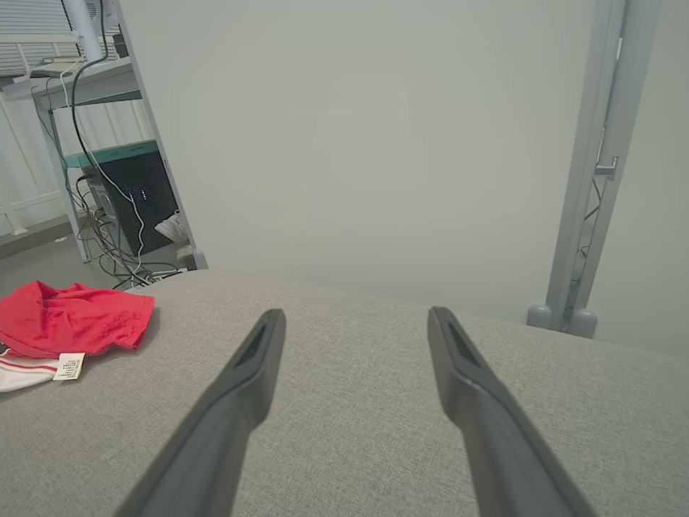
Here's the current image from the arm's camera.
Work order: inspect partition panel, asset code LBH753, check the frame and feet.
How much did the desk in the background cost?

The photo doesn't show what the desk cost, so I can't tell.

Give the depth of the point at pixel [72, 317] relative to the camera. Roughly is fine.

41 cm.

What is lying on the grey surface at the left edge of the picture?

It is a piece of red fabric with a white part and a tag beside it.

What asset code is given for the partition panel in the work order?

The asset code given for the partition panel is LBH753.

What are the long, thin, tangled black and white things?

Cables

